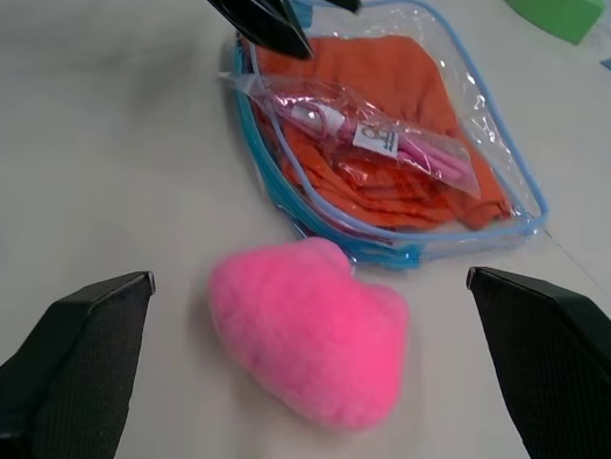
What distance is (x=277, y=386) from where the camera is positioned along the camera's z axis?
18.6cm

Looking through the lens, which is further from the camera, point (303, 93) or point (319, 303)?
point (303, 93)

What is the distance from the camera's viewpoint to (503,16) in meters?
0.623

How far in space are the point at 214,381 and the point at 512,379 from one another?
0.155 meters

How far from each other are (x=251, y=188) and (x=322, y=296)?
0.118 meters

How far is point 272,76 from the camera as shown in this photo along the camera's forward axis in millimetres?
320

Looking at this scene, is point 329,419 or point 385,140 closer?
point 329,419

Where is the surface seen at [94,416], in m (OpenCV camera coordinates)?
(-0.033, 0.029, 0.068)

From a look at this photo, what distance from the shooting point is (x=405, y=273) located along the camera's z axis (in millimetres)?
274

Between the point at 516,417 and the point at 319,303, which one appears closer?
the point at 516,417

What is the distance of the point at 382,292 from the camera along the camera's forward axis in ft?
0.725

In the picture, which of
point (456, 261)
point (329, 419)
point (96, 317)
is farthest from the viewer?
point (456, 261)

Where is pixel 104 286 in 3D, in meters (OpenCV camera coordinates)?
(-0.038, 0.011, 0.085)

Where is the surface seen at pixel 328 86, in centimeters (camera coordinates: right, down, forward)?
(1.6, -10.1, 32.8)

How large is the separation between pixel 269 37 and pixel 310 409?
0.559ft

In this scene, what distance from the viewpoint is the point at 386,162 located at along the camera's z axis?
30.4 cm

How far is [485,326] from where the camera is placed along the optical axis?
95 mm

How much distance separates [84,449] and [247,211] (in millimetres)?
218

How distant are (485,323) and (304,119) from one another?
22.4 centimetres

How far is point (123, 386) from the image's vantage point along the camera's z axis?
0.270ft

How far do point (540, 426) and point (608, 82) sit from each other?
24.79 inches

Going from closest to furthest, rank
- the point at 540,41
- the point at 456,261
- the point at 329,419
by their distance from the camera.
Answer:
the point at 329,419 → the point at 456,261 → the point at 540,41

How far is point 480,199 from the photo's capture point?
0.317 metres
